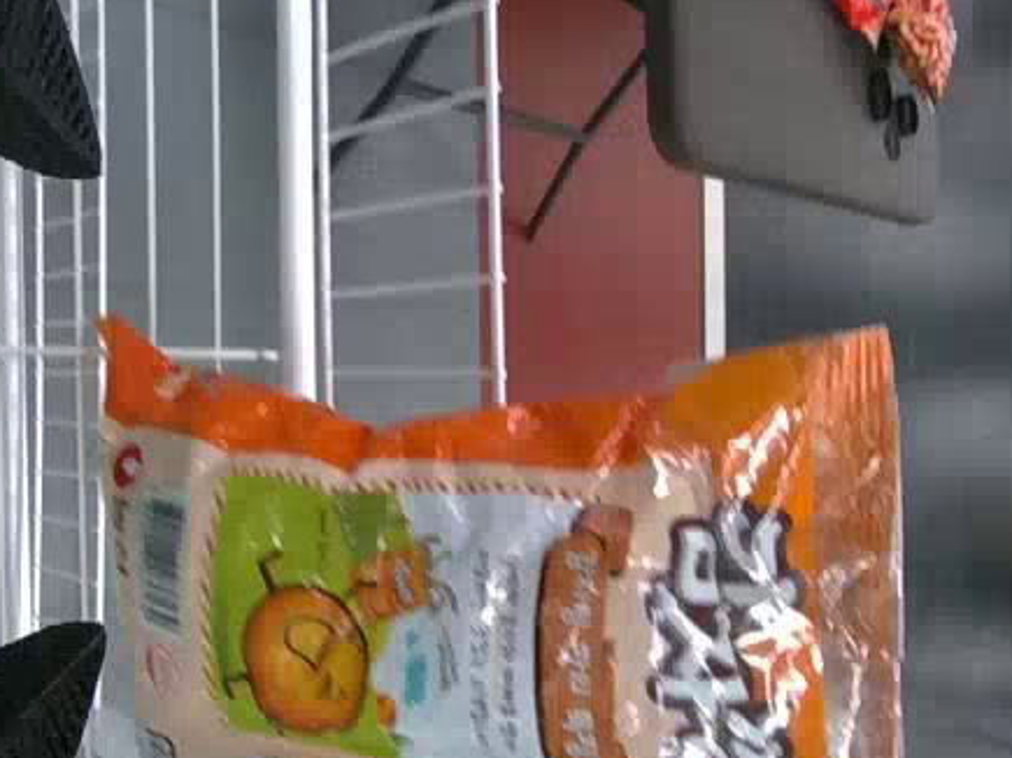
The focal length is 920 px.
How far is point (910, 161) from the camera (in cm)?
126.7
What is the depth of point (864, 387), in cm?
18.6
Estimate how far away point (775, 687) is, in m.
0.182
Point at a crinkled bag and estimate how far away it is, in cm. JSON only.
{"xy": [522, 680], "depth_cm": 19.2}
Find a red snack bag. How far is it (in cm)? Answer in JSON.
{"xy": [924, 31], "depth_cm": 115.9}
